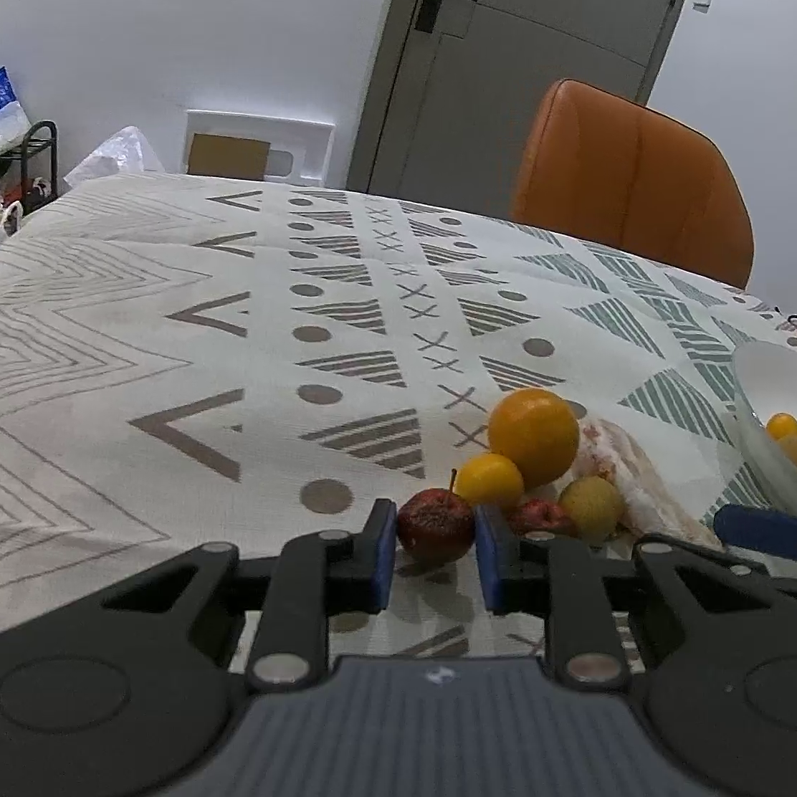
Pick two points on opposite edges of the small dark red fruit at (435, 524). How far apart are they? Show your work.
True span ≈ 2.3 cm
Endpoints: (419, 492), (454, 561)
Span in pixels = √((454 − 419)² + (561 − 492)²) = 77 px
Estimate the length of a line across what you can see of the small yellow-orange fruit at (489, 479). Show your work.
True span ≈ 2.5 cm
Endpoints: (456, 476), (524, 484)
Span in pixels = √((524 − 456)² + (484 − 476)²) = 68 px
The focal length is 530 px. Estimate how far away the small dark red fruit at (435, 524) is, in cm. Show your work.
Distance from the camera = focal length × true span / span in pixels = 530 × 2.3 / 77 = 15.8 cm
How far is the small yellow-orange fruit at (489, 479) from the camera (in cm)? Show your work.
Distance from the camera = focal length × true span / span in pixels = 530 × 2.5 / 68 = 19.5 cm
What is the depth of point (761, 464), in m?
0.248
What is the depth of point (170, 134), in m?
1.358
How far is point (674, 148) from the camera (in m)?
0.748
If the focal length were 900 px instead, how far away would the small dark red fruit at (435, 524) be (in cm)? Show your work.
Distance from the camera = focal length × true span / span in pixels = 900 × 2.3 / 77 = 26.9 cm
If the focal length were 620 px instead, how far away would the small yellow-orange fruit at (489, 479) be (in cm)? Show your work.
Distance from the camera = focal length × true span / span in pixels = 620 × 2.5 / 68 = 22.8 cm
